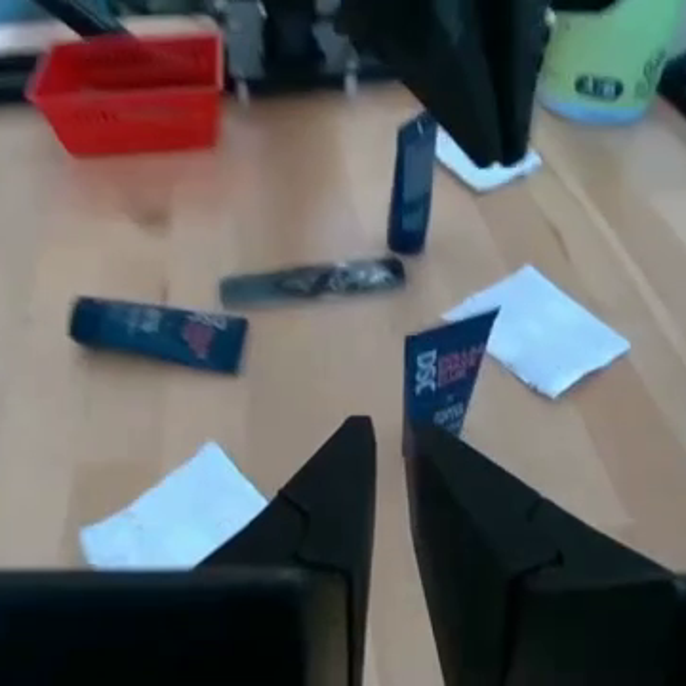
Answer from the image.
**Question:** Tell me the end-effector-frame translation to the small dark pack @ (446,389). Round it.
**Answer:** 0.04 m right, then 0.07 m down, then 0.17 m forward

